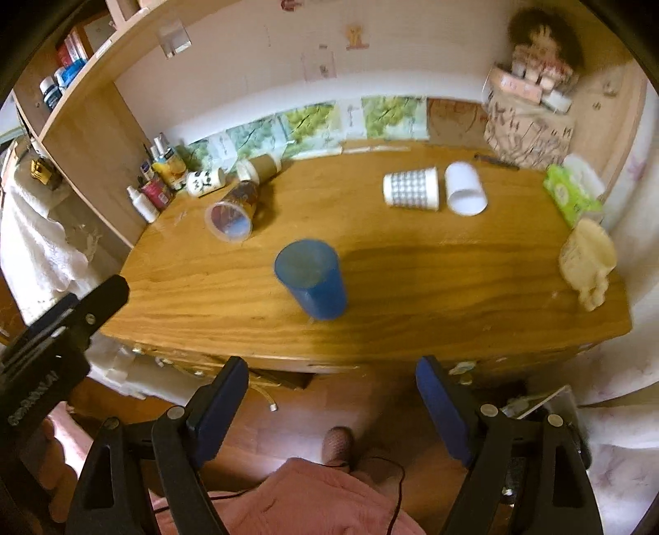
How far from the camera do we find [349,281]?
1.166 feet

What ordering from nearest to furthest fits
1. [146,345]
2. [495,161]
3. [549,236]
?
[549,236] < [146,345] < [495,161]

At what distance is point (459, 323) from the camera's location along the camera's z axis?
295 mm

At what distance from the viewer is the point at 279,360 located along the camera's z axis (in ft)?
1.076

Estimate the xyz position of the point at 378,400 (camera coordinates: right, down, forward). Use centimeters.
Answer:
(17.4, 42.9, 91.9)

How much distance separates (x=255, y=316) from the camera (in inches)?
14.08

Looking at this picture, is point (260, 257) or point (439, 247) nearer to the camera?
point (439, 247)

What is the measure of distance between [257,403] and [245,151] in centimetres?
97.2

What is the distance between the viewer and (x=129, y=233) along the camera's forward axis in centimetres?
51.8

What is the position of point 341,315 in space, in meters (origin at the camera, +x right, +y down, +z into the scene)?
(0.010, 0.032, 0.330)

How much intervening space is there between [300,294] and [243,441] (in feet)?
3.311

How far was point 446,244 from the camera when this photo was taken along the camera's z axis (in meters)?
0.354

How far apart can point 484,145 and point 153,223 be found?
90.0 cm

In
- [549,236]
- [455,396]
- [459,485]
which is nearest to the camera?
[455,396]

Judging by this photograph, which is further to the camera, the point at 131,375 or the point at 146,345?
the point at 131,375

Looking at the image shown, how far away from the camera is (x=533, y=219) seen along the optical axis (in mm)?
345

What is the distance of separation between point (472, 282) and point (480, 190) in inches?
6.01

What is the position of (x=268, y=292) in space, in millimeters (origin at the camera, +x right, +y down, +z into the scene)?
(-98, 2, 373)

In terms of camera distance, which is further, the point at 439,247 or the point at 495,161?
the point at 495,161

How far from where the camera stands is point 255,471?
0.854 meters

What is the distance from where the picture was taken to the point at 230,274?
0.407 m

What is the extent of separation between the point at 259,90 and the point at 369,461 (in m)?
1.184
